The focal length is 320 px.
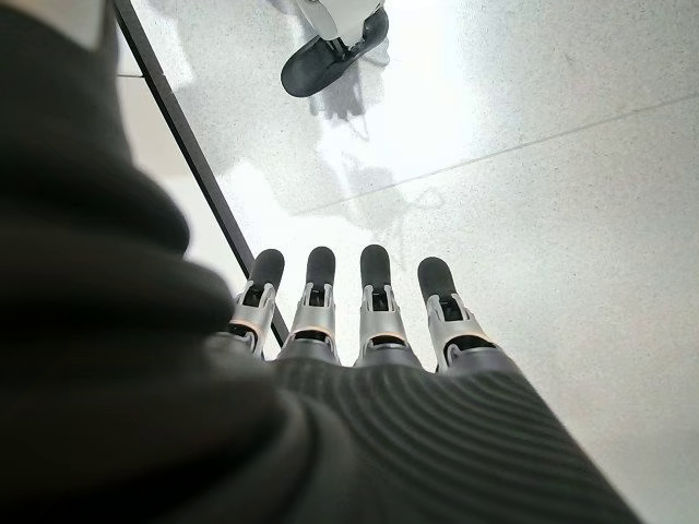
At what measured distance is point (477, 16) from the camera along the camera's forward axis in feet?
1.50

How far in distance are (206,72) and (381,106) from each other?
295 mm

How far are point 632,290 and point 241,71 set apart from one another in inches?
31.36

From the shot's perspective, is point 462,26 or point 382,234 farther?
point 382,234

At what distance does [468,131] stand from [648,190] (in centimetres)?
30.4

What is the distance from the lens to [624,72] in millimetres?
448

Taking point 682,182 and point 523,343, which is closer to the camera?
point 682,182

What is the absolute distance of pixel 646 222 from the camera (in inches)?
21.03

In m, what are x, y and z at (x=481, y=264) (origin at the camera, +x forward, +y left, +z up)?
(0.628, -0.310, 0.002)

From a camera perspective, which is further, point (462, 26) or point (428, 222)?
point (428, 222)

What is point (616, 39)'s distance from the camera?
1.416 feet

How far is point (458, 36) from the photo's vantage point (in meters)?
0.47

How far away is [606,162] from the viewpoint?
20.00 inches

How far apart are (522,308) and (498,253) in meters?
0.13

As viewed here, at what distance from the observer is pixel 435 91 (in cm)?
51.2

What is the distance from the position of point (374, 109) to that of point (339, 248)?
0.845ft

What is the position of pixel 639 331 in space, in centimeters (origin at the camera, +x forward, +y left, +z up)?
(62.0, -61.8, -12.7)

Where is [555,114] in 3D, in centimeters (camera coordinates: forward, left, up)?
(49.5, -36.0, 23.4)

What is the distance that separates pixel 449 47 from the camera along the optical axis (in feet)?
1.58

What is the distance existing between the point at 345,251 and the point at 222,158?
293 millimetres

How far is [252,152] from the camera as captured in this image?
0.59 meters
